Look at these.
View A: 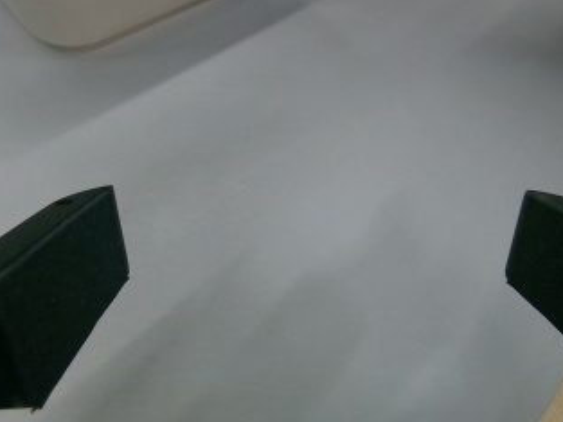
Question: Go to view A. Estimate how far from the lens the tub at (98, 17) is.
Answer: ~17 centimetres

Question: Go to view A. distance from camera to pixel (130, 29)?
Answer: ~19 centimetres

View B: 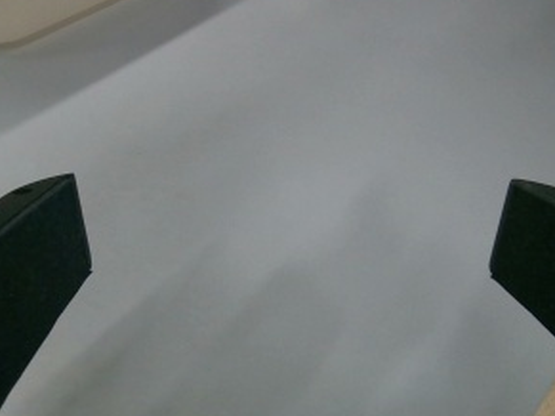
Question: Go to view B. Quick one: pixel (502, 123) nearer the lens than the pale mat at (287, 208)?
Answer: no

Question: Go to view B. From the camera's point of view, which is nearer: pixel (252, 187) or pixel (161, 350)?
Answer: pixel (161, 350)

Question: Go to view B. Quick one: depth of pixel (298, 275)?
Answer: ~14 centimetres

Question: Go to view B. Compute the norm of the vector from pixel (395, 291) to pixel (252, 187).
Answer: ~6 centimetres

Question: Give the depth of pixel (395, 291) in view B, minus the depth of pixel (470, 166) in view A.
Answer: -3 centimetres

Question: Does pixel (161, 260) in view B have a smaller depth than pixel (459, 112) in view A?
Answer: yes

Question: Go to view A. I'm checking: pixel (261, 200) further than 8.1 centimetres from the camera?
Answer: yes

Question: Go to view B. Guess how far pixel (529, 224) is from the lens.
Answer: ~8 centimetres

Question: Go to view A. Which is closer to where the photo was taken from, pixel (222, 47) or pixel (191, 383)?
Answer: pixel (191, 383)

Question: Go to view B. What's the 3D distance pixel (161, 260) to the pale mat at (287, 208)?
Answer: ~5 centimetres

